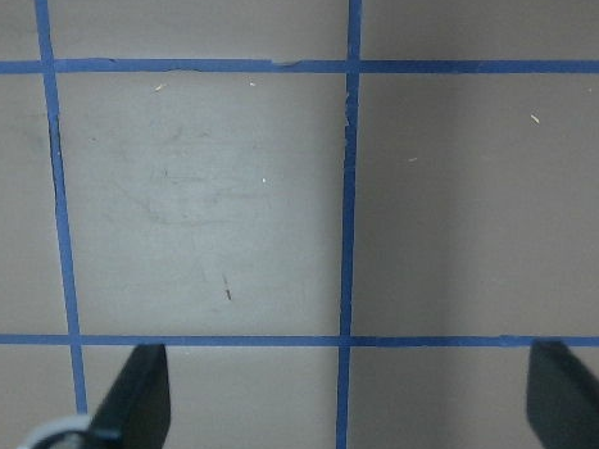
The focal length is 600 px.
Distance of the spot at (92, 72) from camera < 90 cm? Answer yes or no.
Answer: yes
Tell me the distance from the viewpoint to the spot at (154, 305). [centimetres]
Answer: 52.9 cm
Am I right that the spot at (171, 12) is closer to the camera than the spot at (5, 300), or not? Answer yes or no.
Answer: yes
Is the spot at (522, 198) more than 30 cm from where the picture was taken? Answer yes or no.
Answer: yes
